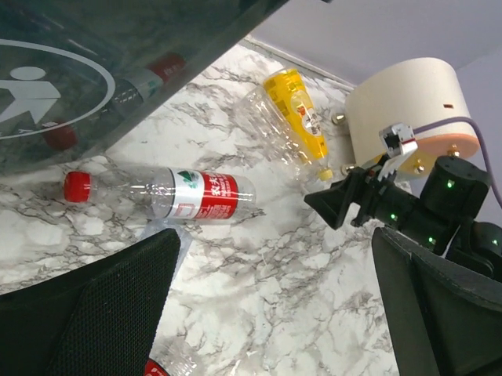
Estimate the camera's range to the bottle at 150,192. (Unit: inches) That's 16.6 in.
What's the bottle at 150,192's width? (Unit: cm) I'd put it at 6.1 cm.
